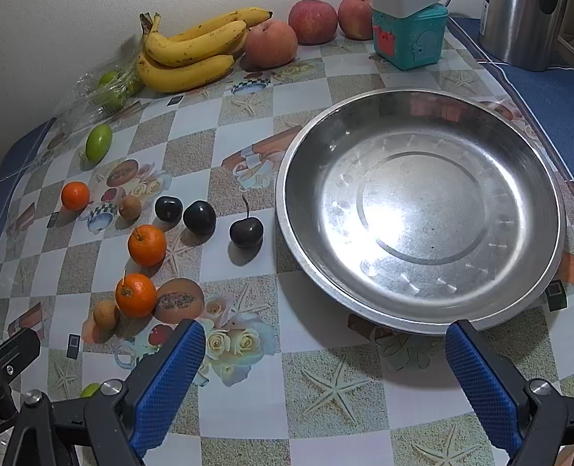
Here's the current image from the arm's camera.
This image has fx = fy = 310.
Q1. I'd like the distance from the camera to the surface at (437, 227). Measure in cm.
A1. 22.7cm.

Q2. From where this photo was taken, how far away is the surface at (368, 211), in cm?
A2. 24.8cm.

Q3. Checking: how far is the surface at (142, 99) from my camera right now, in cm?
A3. 44.3cm.

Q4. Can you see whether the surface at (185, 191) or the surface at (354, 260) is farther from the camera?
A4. The surface at (185, 191).

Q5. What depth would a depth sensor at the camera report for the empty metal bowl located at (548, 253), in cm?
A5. 16.6cm.

